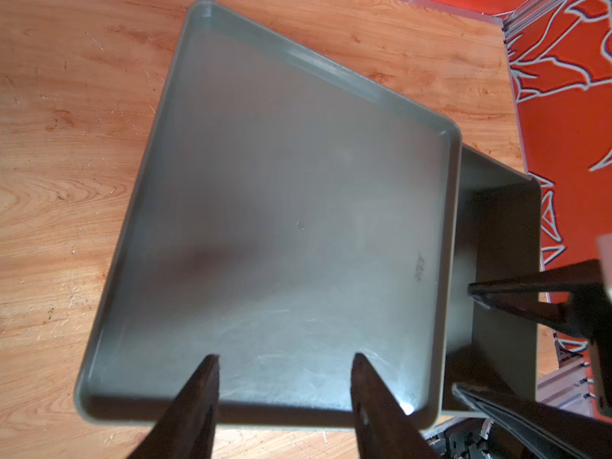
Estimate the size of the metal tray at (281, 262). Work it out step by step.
Physical size ≈ 20.0 cm
Edge pixels: (249, 424), (354, 73)
Apparent size = √((354 - 249)² + (424 - 73)²) = 366 px
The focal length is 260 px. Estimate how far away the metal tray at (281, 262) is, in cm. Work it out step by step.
Distance = focal length · physical size / apparent size = 260 · 20.0 / 366 = 14.2 cm
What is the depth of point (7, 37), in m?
0.282
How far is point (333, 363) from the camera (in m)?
0.151
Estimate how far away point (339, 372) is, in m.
0.152
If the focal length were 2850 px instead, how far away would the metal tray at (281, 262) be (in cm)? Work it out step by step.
Distance = focal length · physical size / apparent size = 2850 · 20.0 / 366 = 155.7 cm
